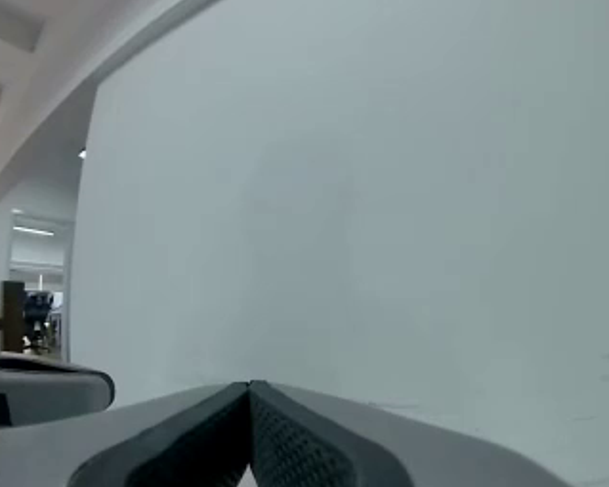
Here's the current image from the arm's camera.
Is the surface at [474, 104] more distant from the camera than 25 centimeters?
Yes
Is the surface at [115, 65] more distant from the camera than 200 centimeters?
No
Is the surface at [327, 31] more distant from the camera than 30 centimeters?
Yes
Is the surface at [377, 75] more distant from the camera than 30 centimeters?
Yes
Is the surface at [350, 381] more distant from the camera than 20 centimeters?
Yes
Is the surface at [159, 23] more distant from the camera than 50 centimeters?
Yes
